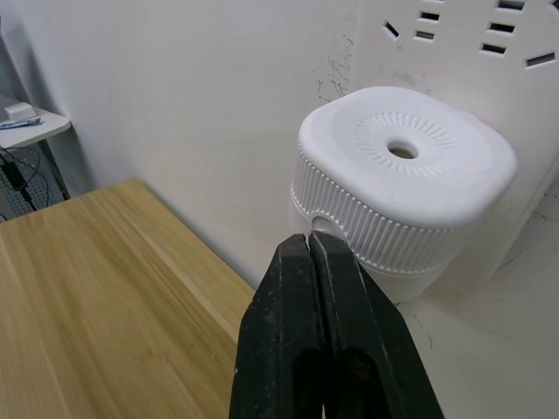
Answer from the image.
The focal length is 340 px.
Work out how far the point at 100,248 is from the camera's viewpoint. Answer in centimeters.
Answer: 44.2 cm.
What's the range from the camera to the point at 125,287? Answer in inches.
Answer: 15.3 in.
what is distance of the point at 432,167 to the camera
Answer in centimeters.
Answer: 9.3 cm.
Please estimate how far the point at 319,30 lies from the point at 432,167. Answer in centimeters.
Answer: 14.6 cm.
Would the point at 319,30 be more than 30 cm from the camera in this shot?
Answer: No.
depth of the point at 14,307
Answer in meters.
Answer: 0.363 m.
